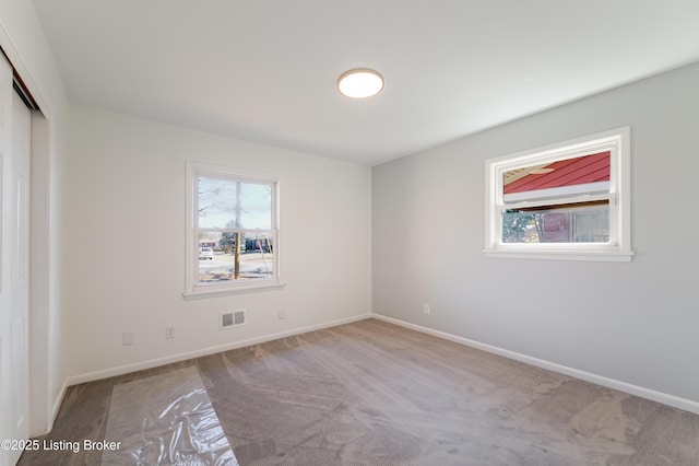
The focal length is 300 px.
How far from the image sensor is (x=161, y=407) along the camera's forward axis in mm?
2287

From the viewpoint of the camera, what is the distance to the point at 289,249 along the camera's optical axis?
4059 millimetres

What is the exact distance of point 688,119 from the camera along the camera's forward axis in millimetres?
2215

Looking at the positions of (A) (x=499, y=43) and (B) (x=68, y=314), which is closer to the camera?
(A) (x=499, y=43)

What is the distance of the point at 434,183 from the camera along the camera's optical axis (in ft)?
13.1

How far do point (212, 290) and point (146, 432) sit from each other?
1.58m

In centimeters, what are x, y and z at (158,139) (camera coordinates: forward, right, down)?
(312, -200, -98)

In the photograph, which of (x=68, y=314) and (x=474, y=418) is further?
(x=68, y=314)

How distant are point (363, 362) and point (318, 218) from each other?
209cm

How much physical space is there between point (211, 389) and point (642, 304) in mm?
3643

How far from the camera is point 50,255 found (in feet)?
6.78

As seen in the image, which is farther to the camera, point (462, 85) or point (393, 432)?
point (462, 85)

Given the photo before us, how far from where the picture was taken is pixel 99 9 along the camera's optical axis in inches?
65.5

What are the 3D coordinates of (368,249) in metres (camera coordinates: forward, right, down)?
(4.96, 0.32, 0.28)

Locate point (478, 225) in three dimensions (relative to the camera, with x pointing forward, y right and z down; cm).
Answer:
(350, 152, -8)

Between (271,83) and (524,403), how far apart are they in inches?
127

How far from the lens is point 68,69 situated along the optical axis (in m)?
2.20

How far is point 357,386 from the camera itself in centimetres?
261

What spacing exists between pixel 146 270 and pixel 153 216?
562 millimetres

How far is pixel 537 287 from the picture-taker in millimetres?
3016

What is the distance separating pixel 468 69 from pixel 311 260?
2.97m
